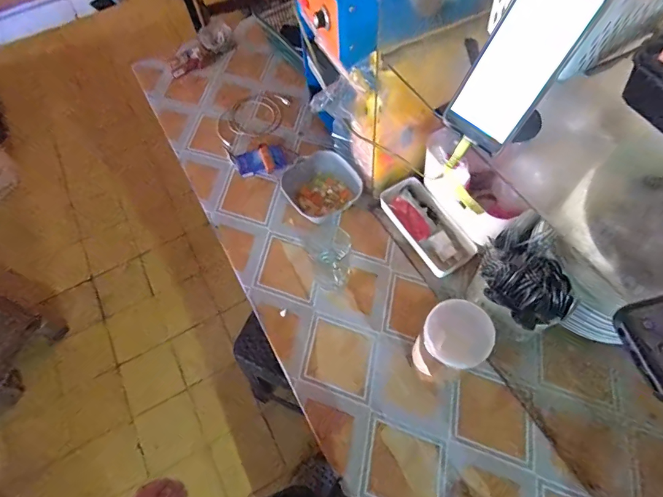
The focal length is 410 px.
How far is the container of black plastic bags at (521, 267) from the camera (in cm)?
64.1
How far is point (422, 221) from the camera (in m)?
0.758
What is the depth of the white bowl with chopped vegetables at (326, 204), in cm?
82.9
